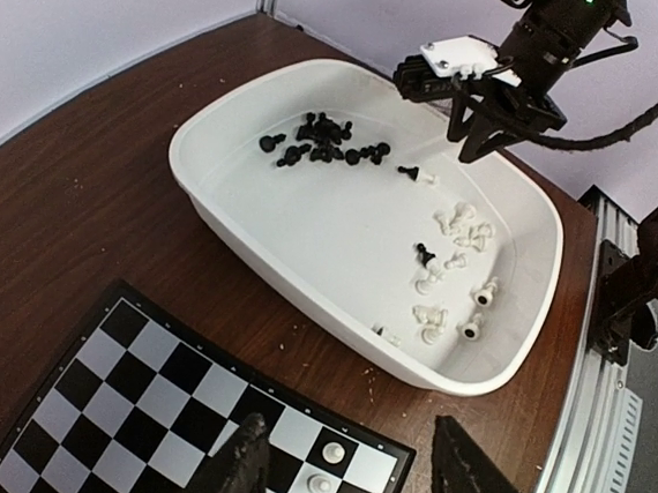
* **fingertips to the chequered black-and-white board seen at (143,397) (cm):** 22.4
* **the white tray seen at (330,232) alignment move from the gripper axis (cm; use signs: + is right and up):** (-2.1, -7.2)
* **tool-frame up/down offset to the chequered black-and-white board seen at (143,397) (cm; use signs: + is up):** -12.4
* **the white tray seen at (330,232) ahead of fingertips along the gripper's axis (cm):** 29.1
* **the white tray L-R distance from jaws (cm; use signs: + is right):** -2.1
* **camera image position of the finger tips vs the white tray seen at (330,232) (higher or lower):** lower
